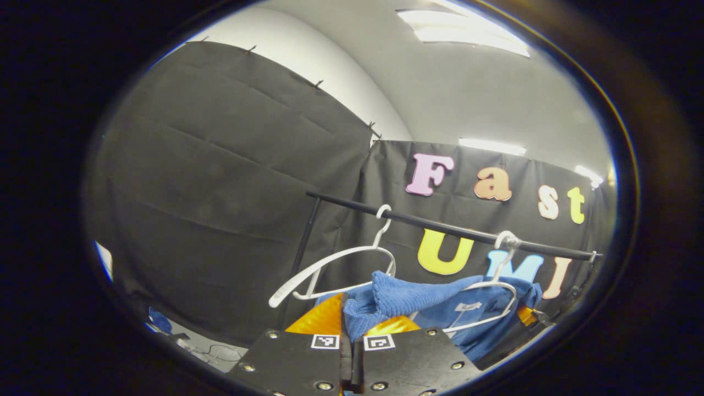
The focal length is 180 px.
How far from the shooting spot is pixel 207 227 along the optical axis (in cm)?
57.3

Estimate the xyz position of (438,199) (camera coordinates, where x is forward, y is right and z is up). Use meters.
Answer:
(1.005, 0.550, 0.003)

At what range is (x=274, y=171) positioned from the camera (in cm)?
83.6

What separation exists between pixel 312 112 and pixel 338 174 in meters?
0.513

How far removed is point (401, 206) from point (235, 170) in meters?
0.993

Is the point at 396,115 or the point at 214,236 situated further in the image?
the point at 396,115

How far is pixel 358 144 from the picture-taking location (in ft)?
4.388

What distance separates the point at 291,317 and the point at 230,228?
73.7 cm

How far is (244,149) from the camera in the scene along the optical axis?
70.1 centimetres

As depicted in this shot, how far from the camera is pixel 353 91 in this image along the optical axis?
1.638 m

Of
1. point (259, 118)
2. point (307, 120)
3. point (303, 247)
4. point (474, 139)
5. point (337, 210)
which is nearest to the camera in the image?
point (303, 247)

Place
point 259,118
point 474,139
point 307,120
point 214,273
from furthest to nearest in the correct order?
point 474,139
point 307,120
point 259,118
point 214,273

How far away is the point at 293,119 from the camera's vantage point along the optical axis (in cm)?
89.2

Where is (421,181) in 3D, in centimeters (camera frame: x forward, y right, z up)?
(110.7, 47.0, 14.3)

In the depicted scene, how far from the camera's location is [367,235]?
3.514ft

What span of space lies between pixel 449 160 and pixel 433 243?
64.1cm

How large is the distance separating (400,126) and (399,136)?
24.4cm

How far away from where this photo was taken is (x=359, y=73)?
66.97 inches

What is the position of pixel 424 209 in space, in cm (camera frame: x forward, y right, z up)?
(103.1, 46.3, -6.7)

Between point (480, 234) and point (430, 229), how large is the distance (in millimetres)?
93

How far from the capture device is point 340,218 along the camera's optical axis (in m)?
1.164

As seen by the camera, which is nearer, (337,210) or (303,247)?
(303,247)

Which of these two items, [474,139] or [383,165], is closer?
[383,165]
